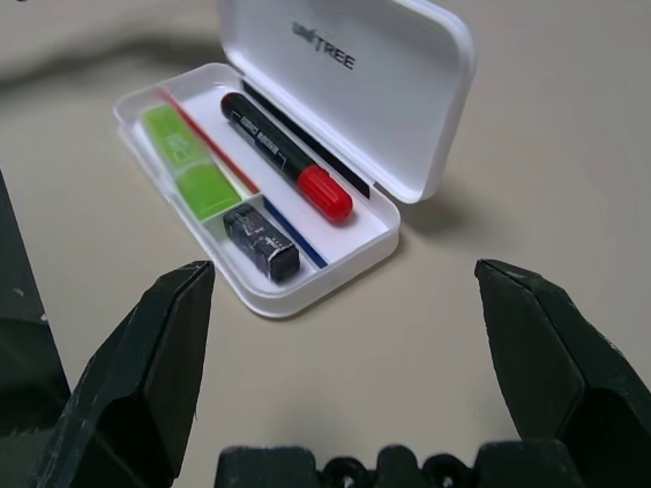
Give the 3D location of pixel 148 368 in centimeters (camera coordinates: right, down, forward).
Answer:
(-3.1, 2.2, 7.7)

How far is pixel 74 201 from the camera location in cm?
25.3

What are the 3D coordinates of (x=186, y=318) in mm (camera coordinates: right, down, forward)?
(-30, 16, 97)

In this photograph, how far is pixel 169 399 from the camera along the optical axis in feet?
0.28

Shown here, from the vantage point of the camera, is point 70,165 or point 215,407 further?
point 70,165

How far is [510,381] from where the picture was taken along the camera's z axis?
0.331 ft

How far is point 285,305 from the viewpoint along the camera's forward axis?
19.6 centimetres

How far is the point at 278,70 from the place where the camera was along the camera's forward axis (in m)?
0.30

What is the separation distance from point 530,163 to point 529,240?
0.06m

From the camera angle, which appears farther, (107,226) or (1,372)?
(1,372)

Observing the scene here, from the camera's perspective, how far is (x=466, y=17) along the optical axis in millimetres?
405

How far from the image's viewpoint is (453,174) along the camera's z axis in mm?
258

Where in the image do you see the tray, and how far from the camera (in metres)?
(380,245), 0.212 metres

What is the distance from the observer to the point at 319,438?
0.537 ft

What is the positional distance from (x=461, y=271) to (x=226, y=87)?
0.717ft

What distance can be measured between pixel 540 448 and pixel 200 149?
0.791ft

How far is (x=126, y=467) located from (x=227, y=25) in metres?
0.32

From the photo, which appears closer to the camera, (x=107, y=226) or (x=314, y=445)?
(x=314, y=445)
